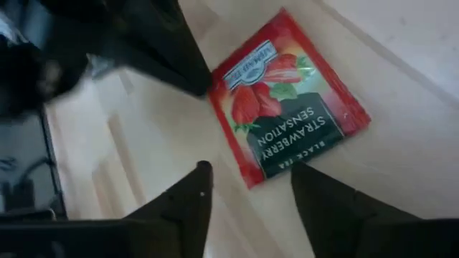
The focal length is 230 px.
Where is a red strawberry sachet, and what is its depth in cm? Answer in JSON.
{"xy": [289, 111], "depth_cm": 11.7}
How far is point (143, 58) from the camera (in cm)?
11.8
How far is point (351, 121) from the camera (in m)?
0.102
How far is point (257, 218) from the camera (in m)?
0.120
